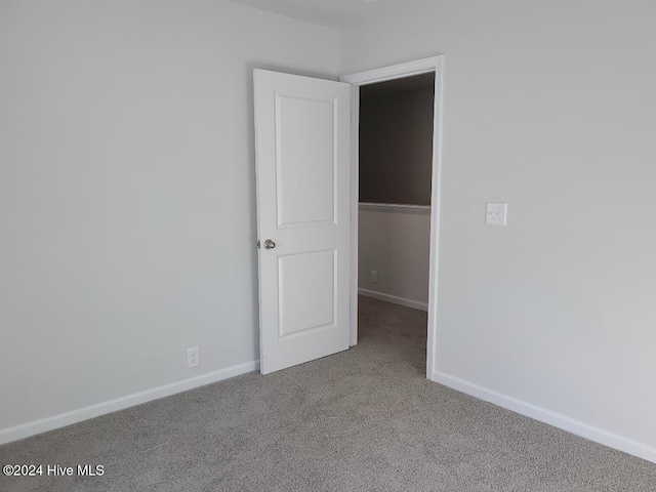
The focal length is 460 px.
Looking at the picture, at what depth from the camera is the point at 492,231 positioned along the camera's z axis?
2.60 meters

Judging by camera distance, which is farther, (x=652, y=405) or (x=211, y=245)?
(x=211, y=245)

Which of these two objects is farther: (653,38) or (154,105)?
(154,105)

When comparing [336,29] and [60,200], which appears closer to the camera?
[60,200]

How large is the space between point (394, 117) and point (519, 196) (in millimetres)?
3951

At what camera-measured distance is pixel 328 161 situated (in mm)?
3209

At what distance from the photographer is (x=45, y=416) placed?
238 cm

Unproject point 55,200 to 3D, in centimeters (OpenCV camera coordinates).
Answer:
(-136, -23, 230)

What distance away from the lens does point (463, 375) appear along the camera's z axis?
2842 mm

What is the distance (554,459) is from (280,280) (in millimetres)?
1830

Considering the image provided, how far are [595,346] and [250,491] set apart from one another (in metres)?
1.75

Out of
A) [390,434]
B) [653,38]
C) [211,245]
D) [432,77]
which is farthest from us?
[432,77]

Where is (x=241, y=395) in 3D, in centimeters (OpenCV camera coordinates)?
(-53, 91, 279)

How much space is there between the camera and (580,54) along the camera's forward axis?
85.8 inches

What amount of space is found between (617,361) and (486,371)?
2.35 ft

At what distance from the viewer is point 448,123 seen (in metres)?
2.74

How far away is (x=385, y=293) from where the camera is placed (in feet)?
16.3

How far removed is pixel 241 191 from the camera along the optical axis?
297 centimetres

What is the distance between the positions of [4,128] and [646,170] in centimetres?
292

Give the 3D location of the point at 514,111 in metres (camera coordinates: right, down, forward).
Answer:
(0.99, -0.72, 2.44)

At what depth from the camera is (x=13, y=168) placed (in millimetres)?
2178

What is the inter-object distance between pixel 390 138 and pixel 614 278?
4.43m

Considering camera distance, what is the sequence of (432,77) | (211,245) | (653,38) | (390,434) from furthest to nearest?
(432,77) > (211,245) > (390,434) > (653,38)
